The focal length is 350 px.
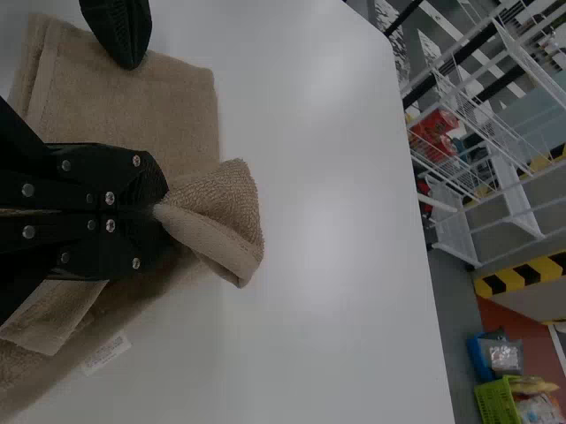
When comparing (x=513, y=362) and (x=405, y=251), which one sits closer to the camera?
(x=405, y=251)

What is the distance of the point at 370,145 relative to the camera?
0.572 metres

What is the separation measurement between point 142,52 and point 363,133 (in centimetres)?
36.1

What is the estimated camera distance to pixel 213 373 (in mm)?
275

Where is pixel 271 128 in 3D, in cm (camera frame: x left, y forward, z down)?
(2.1, 45.3, -10.6)

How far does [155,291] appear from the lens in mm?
265

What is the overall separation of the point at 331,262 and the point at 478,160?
2015mm

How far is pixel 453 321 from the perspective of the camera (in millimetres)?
1845

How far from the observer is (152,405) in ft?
0.799

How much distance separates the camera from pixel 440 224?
2.051 m

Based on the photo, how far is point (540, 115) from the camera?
1820 mm

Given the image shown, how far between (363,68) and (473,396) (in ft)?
5.578

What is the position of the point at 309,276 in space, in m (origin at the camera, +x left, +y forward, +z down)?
(-0.025, 0.375, 0.071)

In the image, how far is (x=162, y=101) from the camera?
0.351 meters

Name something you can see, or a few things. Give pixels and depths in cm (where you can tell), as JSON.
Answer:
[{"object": "towel", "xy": [217, 222]}, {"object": "white label", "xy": [105, 354], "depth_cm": 24.3}]

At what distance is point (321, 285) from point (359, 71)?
0.483m

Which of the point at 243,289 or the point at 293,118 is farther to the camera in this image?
the point at 293,118

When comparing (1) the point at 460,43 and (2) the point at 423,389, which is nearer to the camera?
(2) the point at 423,389
